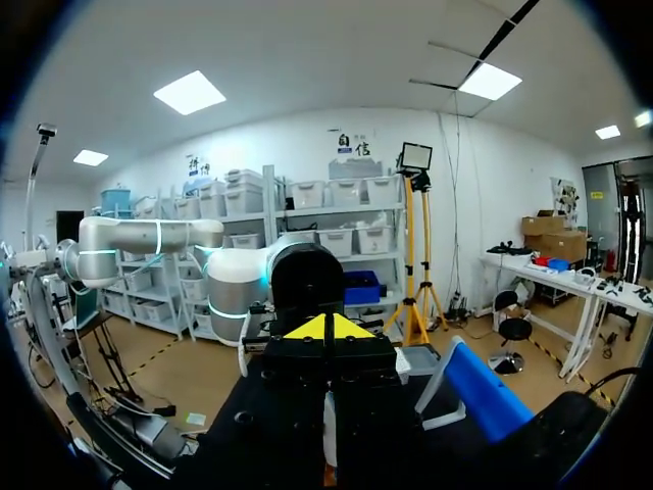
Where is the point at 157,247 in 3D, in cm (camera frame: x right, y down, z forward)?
(-49.1, 2.6, 46.4)

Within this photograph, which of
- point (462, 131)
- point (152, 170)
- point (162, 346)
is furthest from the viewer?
point (152, 170)

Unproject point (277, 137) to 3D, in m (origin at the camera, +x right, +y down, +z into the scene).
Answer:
(-0.639, -1.194, 2.300)

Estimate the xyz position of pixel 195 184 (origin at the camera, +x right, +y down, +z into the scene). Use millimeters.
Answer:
(-1765, -702, 2344)

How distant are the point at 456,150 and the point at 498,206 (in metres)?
0.966

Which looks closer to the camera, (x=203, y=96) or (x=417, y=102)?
(x=203, y=96)

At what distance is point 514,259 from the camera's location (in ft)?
4.905

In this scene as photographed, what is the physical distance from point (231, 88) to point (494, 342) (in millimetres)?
3613

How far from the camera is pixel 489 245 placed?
2.292 metres

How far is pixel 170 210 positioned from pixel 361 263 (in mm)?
2253

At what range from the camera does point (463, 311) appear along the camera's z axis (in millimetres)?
2209

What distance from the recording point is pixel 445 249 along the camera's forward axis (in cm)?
231.0

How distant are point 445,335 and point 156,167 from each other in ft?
14.628

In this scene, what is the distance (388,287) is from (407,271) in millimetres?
495

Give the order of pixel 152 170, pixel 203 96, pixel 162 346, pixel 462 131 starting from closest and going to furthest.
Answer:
pixel 203 96
pixel 162 346
pixel 462 131
pixel 152 170

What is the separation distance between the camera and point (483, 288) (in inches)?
87.51

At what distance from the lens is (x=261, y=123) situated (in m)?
2.295

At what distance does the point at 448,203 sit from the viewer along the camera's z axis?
228.1 cm

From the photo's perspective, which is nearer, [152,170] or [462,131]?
[462,131]

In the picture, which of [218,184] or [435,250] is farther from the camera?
[435,250]

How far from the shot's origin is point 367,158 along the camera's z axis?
2.278m

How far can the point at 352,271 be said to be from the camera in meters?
2.372

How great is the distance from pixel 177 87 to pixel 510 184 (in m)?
4.174
